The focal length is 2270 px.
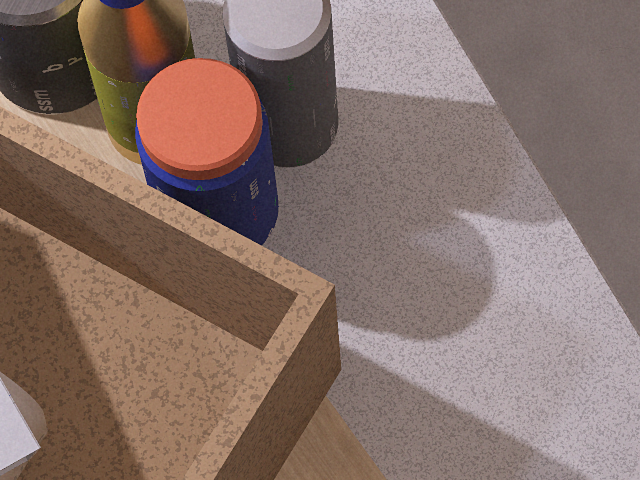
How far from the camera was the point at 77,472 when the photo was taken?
3.782 ft

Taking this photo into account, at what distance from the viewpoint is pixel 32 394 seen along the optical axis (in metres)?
1.170

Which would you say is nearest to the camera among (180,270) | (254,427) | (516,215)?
(254,427)

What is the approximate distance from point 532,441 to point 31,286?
0.273 m

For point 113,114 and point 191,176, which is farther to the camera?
point 113,114

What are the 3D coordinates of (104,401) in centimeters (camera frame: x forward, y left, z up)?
(116.7, 11.1, -8.3)

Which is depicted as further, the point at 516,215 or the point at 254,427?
the point at 516,215

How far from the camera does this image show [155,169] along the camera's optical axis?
1.105m

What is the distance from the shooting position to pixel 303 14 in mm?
1102

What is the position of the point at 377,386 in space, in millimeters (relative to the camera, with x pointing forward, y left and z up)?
(1169, -30, -75)

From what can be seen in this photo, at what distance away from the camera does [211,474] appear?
1028 mm

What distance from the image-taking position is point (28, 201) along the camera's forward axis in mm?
1171

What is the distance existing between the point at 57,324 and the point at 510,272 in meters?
0.238

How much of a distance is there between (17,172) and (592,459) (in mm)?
323

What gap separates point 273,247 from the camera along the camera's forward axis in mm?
1201

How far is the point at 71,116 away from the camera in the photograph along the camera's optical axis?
4.046ft

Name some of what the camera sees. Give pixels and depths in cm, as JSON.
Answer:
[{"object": "jar", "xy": [210, 145], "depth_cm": 108.9}]
